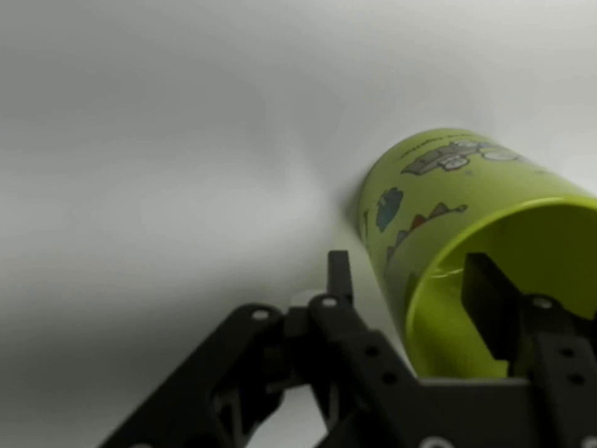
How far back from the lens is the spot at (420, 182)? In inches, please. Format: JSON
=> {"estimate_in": 6.8}
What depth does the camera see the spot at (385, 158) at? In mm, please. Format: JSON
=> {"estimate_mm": 210}
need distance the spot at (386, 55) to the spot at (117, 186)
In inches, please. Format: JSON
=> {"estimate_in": 5.3}
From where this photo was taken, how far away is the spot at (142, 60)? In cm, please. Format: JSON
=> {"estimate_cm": 19.4}
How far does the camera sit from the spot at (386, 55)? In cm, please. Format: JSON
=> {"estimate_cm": 19.8}
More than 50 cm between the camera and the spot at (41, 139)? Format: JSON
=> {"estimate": false}
